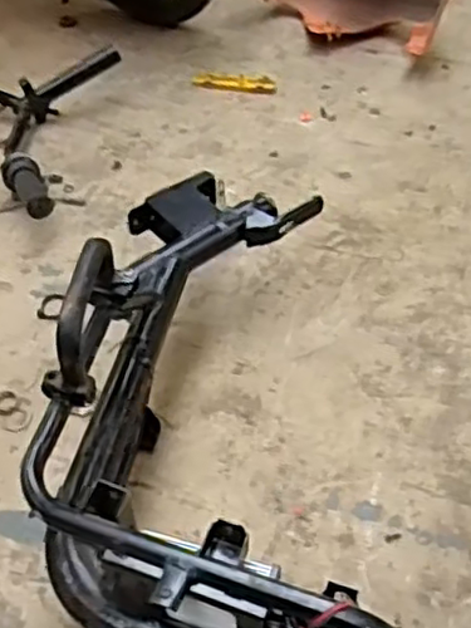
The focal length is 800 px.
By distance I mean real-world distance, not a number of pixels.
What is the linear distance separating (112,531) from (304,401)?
0.418 metres

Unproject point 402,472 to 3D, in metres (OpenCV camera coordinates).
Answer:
(0.182, 0.173, 0.856)

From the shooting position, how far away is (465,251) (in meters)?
1.117

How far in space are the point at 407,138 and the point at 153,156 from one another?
16.08 inches

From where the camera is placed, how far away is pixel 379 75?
1.455 metres

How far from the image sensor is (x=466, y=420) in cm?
90.6

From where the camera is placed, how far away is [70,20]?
1.654m

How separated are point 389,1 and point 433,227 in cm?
65.2

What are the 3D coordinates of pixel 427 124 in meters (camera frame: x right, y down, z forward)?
(0.315, -0.307, 1.342)

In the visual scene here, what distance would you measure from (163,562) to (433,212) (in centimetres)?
79.9

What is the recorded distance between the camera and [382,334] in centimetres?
100.8

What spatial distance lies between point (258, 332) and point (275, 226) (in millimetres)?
141

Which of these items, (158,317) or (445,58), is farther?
(445,58)

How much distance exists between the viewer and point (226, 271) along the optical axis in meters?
1.104

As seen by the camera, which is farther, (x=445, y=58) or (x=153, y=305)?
(x=445, y=58)

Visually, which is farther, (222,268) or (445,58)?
(445,58)

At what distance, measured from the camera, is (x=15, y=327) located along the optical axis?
41.75 inches

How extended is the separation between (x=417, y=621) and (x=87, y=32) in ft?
4.311

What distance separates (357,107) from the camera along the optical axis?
4.536 ft

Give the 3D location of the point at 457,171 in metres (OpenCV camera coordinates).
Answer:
(0.341, -0.217, 1.250)

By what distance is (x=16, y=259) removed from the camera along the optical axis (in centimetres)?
114.4

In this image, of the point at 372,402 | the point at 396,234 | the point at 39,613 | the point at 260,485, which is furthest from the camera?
the point at 396,234

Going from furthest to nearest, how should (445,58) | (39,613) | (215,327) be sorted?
(445,58)
(215,327)
(39,613)
